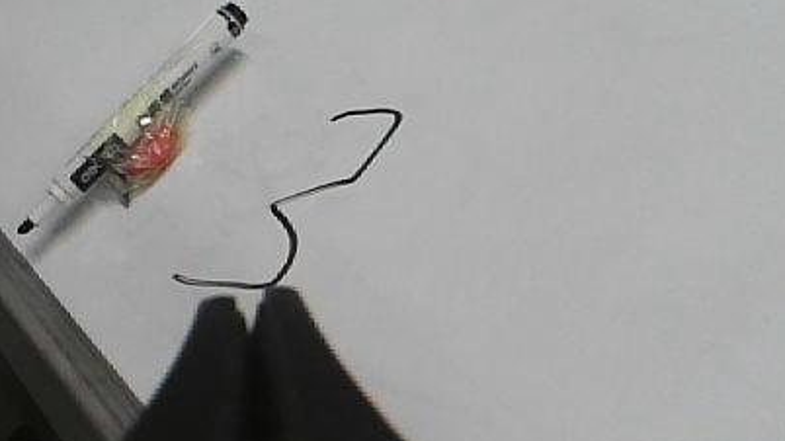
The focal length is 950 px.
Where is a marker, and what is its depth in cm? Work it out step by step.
Location: (221, 28)
Edge pixels: (20, 232), (240, 11)
Size in pixels = √((240 − 20)² + (232 − 11)²) = 312 px
Real size ≈ 13.7 cm
Distance from the camera = focal length × real size / size in pixels = 950 × 13.7 / 312 = 41.7 cm
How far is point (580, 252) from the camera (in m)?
0.314
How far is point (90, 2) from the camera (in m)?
0.534
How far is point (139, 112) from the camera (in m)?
0.418
